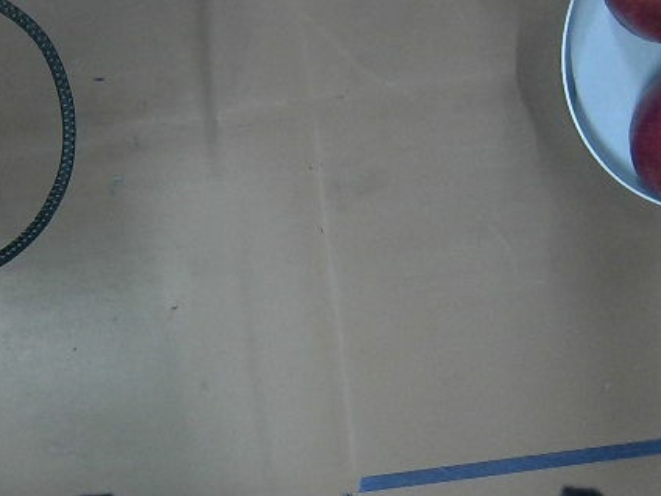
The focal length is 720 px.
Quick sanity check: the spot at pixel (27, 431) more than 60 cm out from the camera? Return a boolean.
False
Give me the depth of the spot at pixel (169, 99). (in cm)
41.6 cm
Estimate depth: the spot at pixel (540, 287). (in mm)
450 mm
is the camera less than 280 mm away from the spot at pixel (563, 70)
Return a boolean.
False
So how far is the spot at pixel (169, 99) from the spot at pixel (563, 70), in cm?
22.5 cm
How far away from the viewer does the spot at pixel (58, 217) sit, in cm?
42.1 cm
